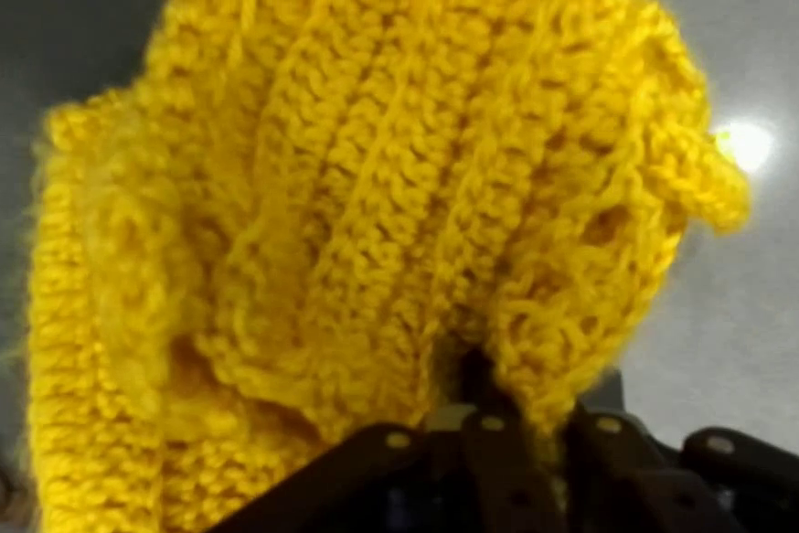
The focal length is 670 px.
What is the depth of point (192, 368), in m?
0.147
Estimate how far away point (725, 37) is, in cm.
19.4
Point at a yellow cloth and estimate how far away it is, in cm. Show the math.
Location: (383, 181)
Endpoints: (29, 387), (683, 49)
Size in pixels = √((683 − 29)² + (387 − 49)²) = 736 px
True size ≈ 16.2 cm
Depth = focal length × true size / size in pixels = 670 × 16.2 / 736 = 14.7 cm
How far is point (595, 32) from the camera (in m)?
0.132
